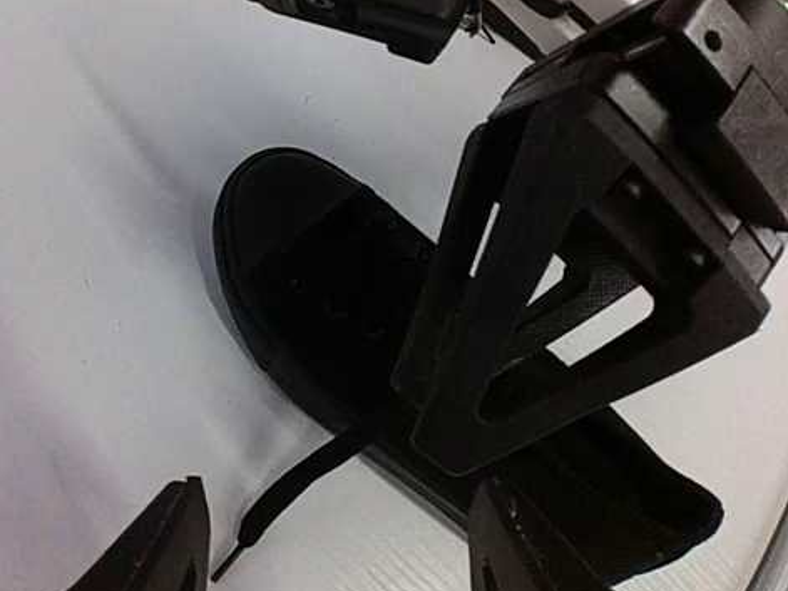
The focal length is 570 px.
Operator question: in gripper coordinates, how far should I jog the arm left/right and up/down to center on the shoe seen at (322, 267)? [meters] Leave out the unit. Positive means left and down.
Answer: [0.011, 0.027]
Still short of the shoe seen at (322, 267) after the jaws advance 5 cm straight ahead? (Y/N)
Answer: Y
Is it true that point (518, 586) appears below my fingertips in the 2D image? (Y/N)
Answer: Y
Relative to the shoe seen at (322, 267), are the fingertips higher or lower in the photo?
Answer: lower
